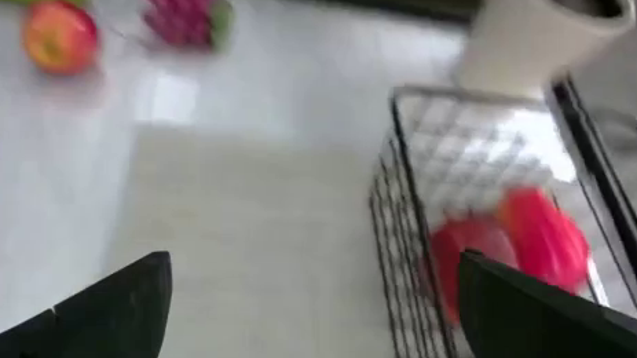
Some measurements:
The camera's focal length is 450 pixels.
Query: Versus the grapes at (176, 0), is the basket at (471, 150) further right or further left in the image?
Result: right
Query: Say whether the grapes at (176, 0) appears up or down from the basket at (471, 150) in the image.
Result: up
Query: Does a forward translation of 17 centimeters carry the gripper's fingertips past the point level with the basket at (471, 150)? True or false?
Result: false
